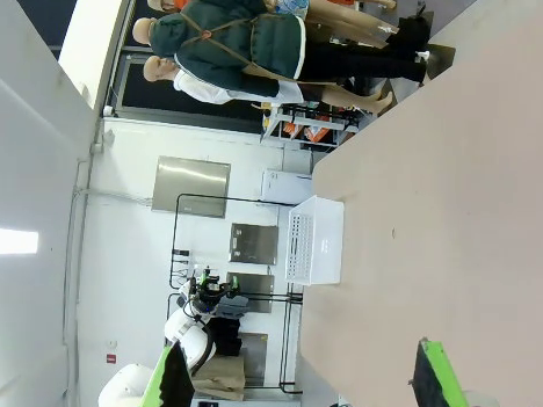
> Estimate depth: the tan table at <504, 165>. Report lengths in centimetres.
43.3 centimetres
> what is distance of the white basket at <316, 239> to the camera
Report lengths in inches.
37.9 inches
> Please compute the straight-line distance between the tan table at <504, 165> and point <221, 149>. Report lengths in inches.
159.5 inches
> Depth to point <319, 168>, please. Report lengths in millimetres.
1252 millimetres
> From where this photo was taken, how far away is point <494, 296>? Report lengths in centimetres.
42.2 centimetres
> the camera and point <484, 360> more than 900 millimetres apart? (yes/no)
no
